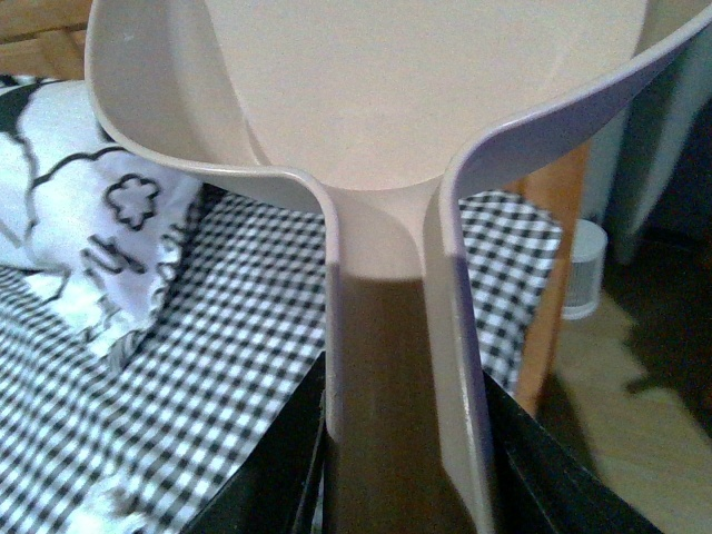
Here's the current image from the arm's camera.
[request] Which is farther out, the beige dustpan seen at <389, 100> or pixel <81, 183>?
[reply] pixel <81, 183>
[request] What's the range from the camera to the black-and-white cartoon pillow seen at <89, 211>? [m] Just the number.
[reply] 0.47
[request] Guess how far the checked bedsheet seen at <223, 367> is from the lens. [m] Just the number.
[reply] 0.43
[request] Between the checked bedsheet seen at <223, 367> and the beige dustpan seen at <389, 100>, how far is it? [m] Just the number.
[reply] 0.33
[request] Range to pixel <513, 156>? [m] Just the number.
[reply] 0.10
